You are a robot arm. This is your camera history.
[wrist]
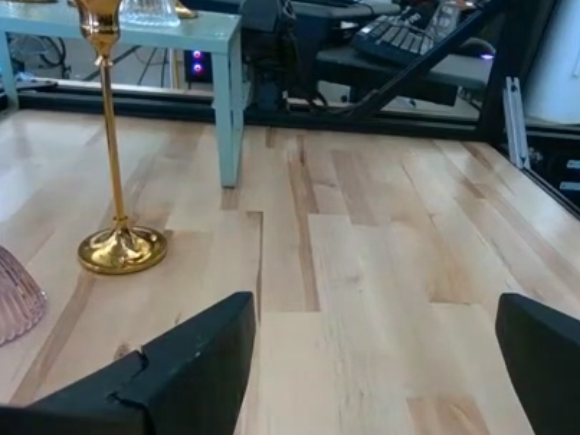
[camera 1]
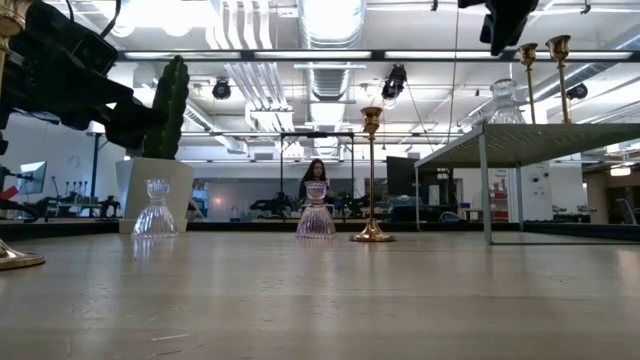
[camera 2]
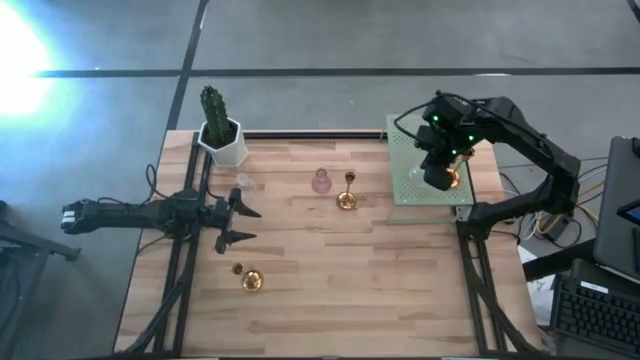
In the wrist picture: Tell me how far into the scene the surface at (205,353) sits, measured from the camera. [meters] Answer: Approximately 0.076 m.
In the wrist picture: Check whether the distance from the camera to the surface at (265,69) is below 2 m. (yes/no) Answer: Yes.
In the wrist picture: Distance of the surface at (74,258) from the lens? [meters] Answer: Approximately 0.351 m.
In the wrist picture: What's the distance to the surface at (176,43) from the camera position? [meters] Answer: Approximately 0.445 m.
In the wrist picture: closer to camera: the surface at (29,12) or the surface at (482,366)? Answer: The surface at (482,366).
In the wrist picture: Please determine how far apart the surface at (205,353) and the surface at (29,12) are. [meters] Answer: Approximately 0.532 m.
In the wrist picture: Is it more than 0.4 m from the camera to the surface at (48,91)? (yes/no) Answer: Yes.
